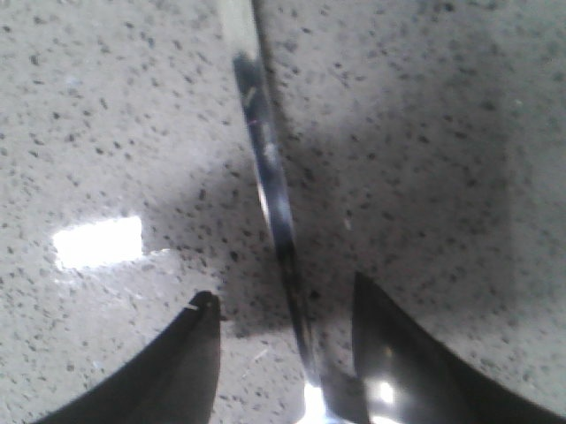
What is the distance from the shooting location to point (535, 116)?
11.8 cm

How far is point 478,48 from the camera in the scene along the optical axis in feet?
0.377

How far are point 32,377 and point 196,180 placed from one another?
0.087 m

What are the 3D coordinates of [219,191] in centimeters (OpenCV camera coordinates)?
(-1.8, -0.3, 12.6)

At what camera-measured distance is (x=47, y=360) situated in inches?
5.59

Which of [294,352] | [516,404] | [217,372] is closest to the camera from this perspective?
[516,404]

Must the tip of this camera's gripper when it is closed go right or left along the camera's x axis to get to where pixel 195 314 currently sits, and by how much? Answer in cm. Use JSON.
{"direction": "left", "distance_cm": 2.2}

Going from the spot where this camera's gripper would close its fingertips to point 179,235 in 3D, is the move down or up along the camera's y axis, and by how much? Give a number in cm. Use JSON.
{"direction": "up", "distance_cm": 2.2}

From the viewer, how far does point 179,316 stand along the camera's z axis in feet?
0.321

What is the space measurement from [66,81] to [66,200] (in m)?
0.034

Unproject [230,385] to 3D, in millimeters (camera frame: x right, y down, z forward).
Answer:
(-16, 59, 142)

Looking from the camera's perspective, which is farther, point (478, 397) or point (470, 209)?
point (470, 209)

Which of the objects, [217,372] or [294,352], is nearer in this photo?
[217,372]

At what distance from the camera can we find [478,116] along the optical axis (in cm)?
11.9

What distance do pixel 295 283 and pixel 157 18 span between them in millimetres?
83

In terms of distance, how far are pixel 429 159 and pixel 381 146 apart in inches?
0.55

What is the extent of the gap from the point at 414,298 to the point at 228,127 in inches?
2.95

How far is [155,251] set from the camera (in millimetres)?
131

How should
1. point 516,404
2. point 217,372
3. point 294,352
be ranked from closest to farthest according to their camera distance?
point 516,404, point 217,372, point 294,352

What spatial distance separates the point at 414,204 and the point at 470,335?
1.80 inches

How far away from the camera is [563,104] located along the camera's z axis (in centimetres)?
11.7

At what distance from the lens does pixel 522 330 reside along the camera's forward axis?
133 mm

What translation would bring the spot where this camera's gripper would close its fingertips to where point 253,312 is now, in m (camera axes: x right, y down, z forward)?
(-0.011, 0.002, 0.018)

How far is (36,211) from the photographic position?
130 mm

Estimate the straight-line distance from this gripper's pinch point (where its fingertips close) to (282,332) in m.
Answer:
0.022

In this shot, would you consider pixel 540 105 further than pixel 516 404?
Yes

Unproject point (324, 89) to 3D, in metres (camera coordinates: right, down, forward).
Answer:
(0.012, -0.031, 0.119)
